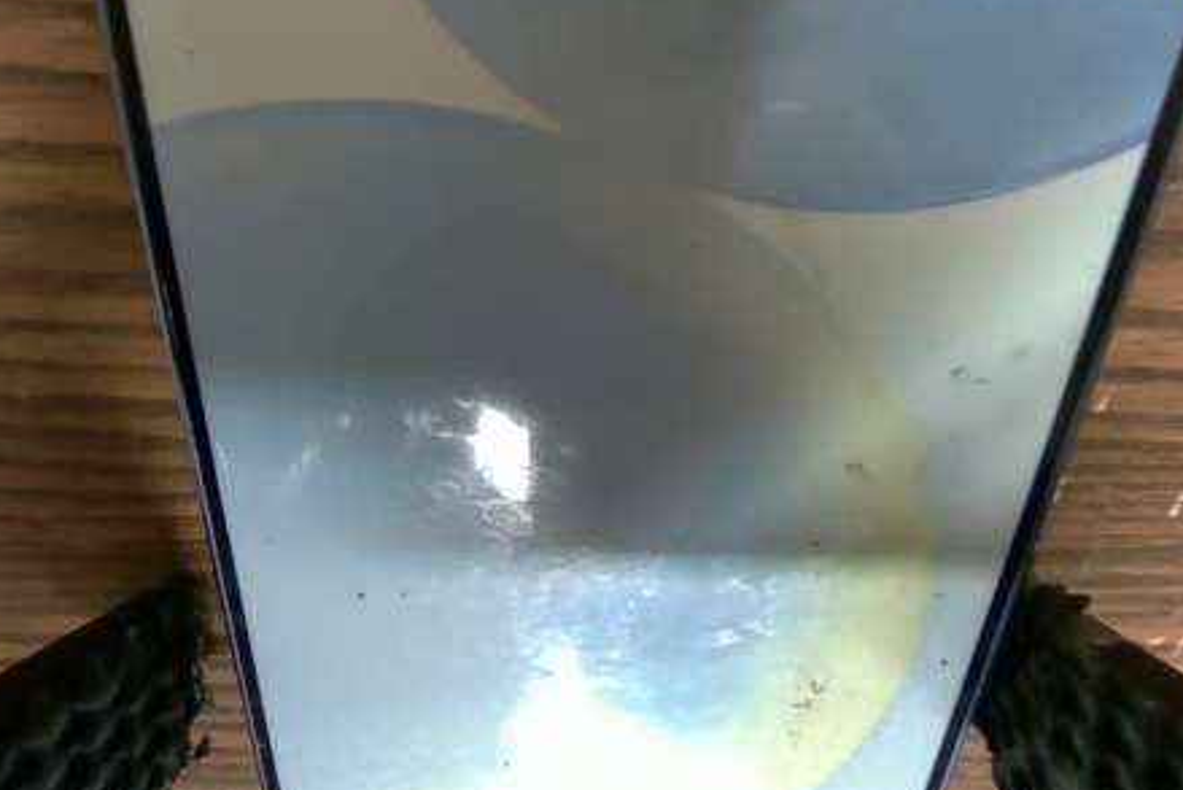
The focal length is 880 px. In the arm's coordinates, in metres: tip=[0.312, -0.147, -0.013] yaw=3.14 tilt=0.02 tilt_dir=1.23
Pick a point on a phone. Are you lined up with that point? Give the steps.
Phone: at (653, 149)
Spot straight below the gripper: (554, 635)
Offset right in the image ≈ 0.007 m
Offset up in the image ≈ 0.056 m
Image right, in the arm's axes = (cos(yaw), sin(yaw)) = (cos(3.14), sin(3.14)) = (-1.000, 0.002)
Image up, in the arm's axes = (-sin(yaw), cos(yaw)) = (-0.002, -1.000)
Move = offset right × image right + offset up × image up = 0.007 × (-1.000, 0.002) + 0.056 × (-0.002, -1.000) = (-0.007, -0.056) m
New position = tip + move = (0.312, -0.147) + (-0.007, -0.056) = (0.305, -0.203) m
Length of the move = √((-0.007)² + (-0.056)²) = 0.056 m
Lined up (within 0.02 m)? 0.056 ≥ 0.02, so no
